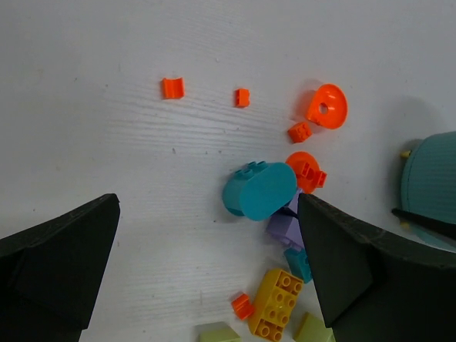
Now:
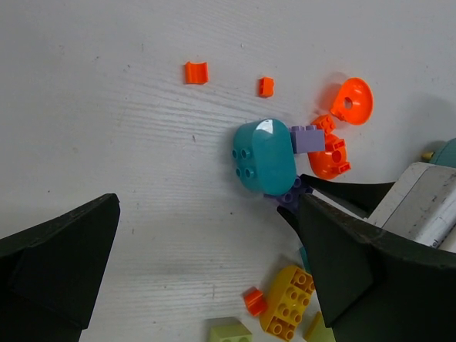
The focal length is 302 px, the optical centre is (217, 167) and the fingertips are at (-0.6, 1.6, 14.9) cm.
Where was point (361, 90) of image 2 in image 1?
[335, 95]
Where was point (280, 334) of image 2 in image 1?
[268, 336]
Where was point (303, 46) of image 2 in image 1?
[276, 56]
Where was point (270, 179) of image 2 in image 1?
[253, 187]
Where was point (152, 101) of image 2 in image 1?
[131, 117]
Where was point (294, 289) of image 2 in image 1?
[279, 291]
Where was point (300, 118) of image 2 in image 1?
[277, 125]
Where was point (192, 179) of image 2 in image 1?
[174, 190]
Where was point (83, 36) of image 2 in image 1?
[61, 59]
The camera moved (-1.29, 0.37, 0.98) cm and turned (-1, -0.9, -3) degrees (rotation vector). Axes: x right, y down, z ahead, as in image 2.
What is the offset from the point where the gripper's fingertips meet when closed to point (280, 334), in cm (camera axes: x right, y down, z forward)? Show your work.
Same point in image 1: (268, 336)
Lens distortion: small
Corrected for the turn = (268, 336) rotated by (1, 0.9, 3) degrees = (264, 332)
Parallax in x = 264 - 280 = -16 px
Pixels from centre = 264 - 217 = 47 px
Depth = (focal length * move right - pixels from centre * move ahead) / parallax = (302 * (-1.29) - 47 * 0.98) / (-16) = (-389.58 - 46.06) / (-16) = -435.64 / (-16) = 27.2 cm
Right of the camera ≈ 5.7 cm
Down from the camera ≈ 15.2 cm
Offset = (right, down, depth) - fingertips = (5.7, 15.2, 27.2) - (-0.6, 1.6, 14.9) = (6.3, 13.6, 12.3) cm
Would the fingertips close on that exact spot? no
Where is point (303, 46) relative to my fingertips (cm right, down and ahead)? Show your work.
Same point in image 1: (276, 56)
Lens distortion: small
Corrected for the turn = (276, 56) rotated by (1, 0.9, 3) degrees = (287, 53)
Parallax in x = 287 - 303 = -16 px
Pixels from centre = 287 - 217 = 70 px
Depth = (focal length * move right - pixels from centre * move ahead) / parallax = (302 * (-1.29) - 70 * 0.98) / (-16) = (-389.58 - 68.6) / (-16) = -458.18 / (-16) = 28.6 cm
Right of the camera = (x - centre x) * depth / focal length = (303 - 217) * 28.6 / 302 = 8.1 cm
Down from the camera = (y - centre y) * depth / focal length = (46 - 167) * 28.6 / 302 = -11.5 cm
Offset = (right, down, depth) - fingertips = (8.1, -11.5, 28.6) - (-0.6, 1.6, 14.9) = (8.7, -13.1, 13.7) cm
Would the fingertips close on that exact spot? no
